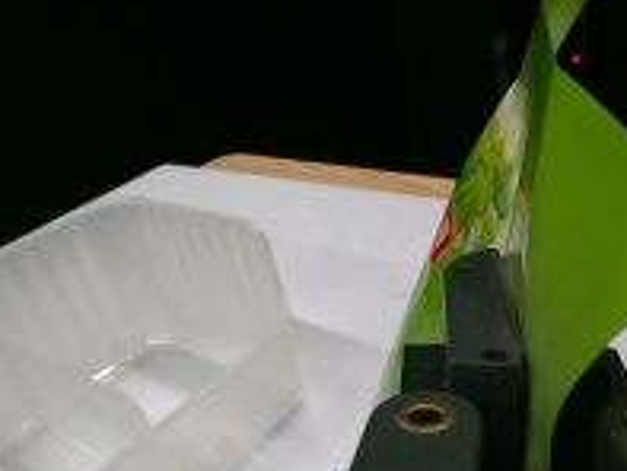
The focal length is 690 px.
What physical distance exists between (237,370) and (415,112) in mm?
1294

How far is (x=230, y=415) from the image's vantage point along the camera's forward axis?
0.31 metres

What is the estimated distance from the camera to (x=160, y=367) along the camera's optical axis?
0.41 m

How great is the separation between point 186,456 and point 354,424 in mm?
80

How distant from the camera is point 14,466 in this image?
1.193ft

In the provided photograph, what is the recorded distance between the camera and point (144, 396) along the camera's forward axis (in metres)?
0.39

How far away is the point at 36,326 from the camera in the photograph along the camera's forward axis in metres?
0.38

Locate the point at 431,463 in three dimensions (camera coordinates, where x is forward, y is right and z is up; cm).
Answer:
(6.5, 1.1, -2.2)

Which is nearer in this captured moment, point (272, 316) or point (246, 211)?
point (272, 316)

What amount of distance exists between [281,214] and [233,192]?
8.6 centimetres

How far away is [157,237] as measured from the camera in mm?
397

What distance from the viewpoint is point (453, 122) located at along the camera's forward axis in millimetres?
1536

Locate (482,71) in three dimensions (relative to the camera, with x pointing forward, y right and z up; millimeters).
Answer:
(1477, 365, 354)

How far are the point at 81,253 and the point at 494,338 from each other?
1.139 feet

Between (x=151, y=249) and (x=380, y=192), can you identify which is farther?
(x=380, y=192)

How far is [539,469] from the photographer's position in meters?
0.08

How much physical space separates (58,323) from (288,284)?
0.14m

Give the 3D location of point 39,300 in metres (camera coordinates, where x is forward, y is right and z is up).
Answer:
(0.385, -0.138, -0.035)

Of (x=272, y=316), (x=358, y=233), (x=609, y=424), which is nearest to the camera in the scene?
(x=609, y=424)

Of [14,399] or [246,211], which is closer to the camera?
[14,399]

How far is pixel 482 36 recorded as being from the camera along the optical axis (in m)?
1.44

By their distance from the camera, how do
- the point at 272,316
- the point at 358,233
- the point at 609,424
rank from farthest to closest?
the point at 358,233 > the point at 272,316 > the point at 609,424

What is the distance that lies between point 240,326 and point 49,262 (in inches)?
4.07
